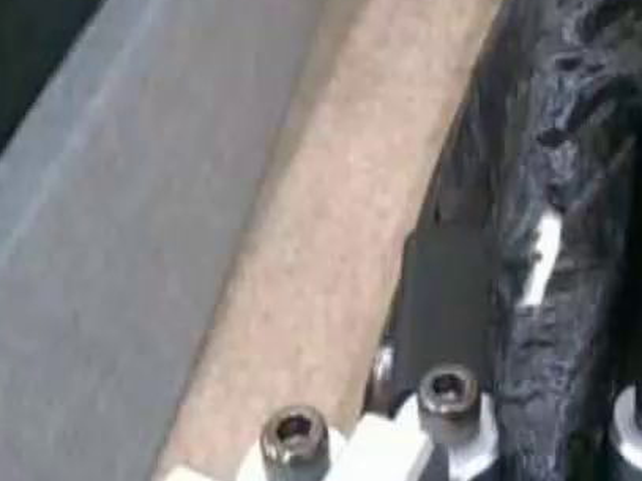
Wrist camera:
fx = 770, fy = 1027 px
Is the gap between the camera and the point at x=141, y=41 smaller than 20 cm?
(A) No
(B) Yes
A
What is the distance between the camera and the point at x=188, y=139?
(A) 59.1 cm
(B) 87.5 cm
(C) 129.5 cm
A
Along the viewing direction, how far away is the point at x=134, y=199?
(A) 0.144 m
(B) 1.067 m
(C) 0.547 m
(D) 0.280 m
C
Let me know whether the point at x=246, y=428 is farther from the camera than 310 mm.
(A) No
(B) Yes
B
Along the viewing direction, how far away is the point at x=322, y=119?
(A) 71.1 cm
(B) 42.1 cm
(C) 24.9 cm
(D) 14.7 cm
A
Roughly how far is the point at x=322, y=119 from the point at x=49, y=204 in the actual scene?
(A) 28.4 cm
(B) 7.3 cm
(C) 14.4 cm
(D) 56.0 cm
A
